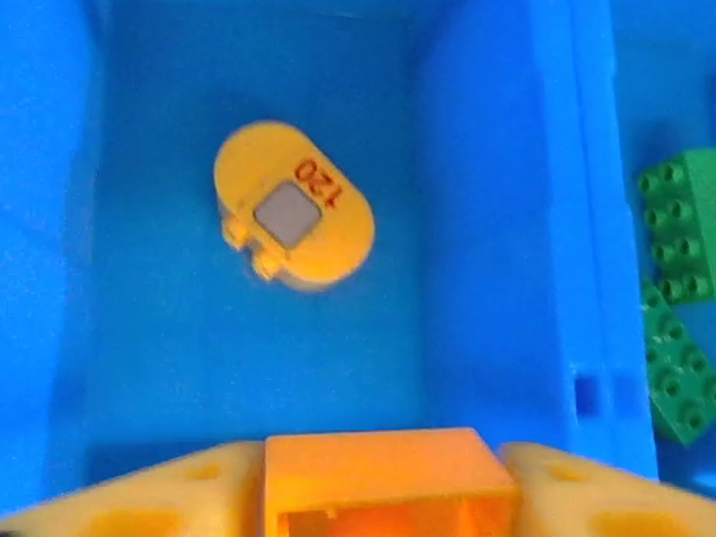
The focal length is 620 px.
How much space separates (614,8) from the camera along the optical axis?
0.850 ft

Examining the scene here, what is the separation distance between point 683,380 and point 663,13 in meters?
0.159

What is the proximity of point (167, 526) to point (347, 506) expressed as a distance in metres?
0.021

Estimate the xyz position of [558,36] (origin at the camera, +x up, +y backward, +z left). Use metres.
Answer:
(0.061, -0.158, -0.053)

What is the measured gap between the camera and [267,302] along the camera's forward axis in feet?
0.795

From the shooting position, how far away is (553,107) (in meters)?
0.155

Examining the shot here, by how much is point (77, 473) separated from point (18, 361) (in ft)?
0.243

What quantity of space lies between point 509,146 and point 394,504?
0.120 meters

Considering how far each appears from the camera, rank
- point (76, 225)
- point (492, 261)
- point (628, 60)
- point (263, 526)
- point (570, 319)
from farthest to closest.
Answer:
point (628, 60) → point (76, 225) → point (492, 261) → point (570, 319) → point (263, 526)

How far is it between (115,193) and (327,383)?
0.109 metres

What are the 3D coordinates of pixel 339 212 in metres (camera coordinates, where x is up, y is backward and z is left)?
(0.020, -0.220, 0.006)

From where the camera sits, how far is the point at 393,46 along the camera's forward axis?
264 millimetres

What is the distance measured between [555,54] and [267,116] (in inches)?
5.08

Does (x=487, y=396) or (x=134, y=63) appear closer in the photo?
(x=487, y=396)

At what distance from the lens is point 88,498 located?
7.3 centimetres

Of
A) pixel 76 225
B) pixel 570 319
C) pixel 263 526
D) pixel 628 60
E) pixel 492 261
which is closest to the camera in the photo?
pixel 263 526

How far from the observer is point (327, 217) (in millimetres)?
218

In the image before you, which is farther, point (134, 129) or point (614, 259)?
point (134, 129)

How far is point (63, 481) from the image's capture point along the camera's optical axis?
20.3 centimetres

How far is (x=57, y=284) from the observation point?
193 millimetres

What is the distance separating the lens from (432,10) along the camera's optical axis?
0.799ft

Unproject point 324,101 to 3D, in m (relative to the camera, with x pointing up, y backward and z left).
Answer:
(0.070, -0.256, 0.014)

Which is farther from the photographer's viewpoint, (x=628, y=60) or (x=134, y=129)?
(x=628, y=60)
